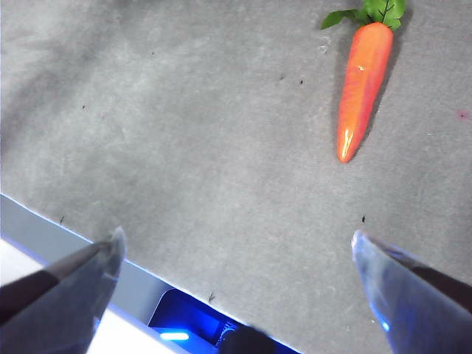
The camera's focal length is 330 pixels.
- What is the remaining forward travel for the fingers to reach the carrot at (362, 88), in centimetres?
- 20.8cm.
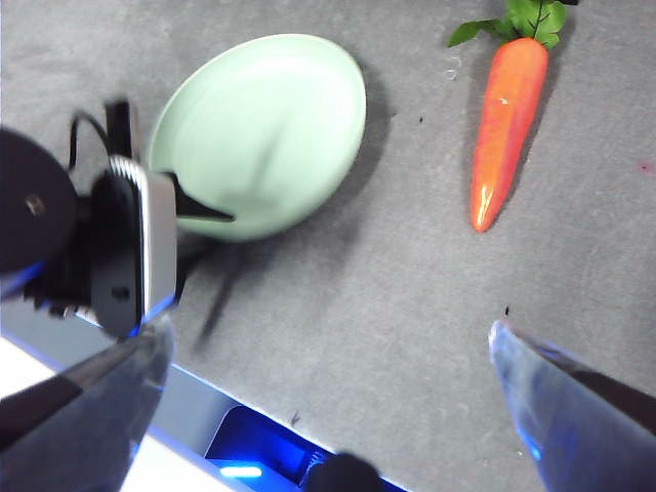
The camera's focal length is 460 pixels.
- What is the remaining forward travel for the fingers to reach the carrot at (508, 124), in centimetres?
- 20.8cm.
